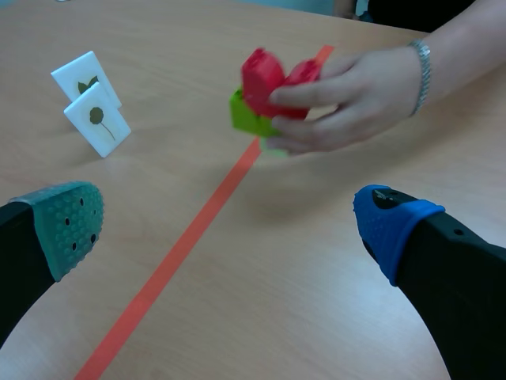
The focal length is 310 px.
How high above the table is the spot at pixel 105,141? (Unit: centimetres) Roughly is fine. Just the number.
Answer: 2
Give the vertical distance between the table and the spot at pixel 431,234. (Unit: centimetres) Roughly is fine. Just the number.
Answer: 24
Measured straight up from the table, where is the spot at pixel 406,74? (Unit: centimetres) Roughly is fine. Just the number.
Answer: 14
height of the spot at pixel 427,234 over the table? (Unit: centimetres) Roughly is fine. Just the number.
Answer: 23
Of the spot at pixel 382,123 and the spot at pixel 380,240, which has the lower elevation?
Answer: spot at pixel 382,123
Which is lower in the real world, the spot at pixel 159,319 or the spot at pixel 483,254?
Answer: spot at pixel 159,319
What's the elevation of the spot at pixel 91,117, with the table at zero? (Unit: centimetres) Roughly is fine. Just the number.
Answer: 6
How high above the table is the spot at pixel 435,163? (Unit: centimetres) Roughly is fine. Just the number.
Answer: 0
